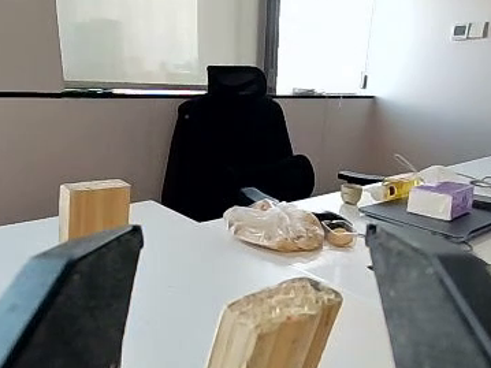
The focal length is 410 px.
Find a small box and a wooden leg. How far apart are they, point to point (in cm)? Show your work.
Small box: at (443, 200), depth ≈ 85.8 cm
Wooden leg: at (272, 333), depth ≈ 11.4 cm
Gap in the image plane ≈ 37.3 cm
Depth gap = 85.8 − 11.4 = 74.4 cm
Straight-line distance = √(gap in the image plane² + depth gap²) = √(37.3² + 74.4²) = 83.2 cm
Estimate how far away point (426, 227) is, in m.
0.826
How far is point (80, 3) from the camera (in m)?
1.474
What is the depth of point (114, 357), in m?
0.088
